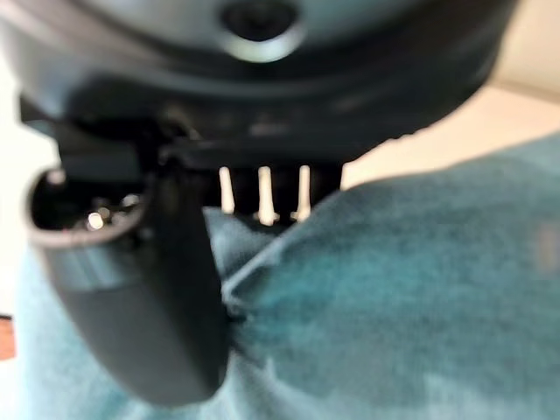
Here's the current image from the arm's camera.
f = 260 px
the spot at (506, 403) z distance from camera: 74 mm
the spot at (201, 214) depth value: 70 mm
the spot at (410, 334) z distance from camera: 84 mm
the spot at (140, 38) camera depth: 40 mm
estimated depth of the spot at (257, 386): 91 mm
